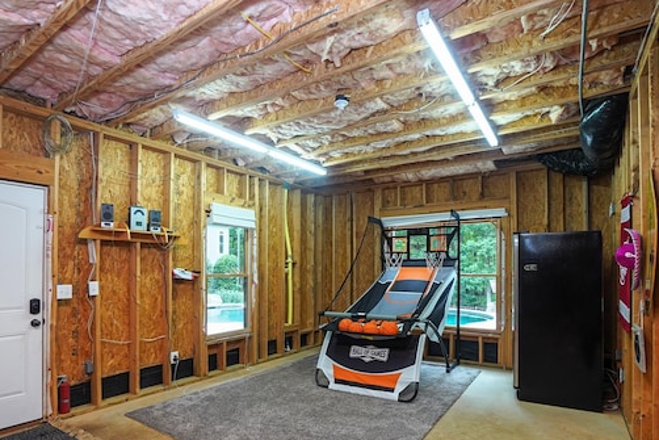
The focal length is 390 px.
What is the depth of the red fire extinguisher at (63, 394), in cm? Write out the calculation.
Endpoints: (63, 374), (63, 415)
Actual span ≈ 39.0 cm
Span in the image = 415 - 374 = 41 px
Distance = focal length * actual span / span in the image = 390 * 39.0 / 41 = 371.0 cm
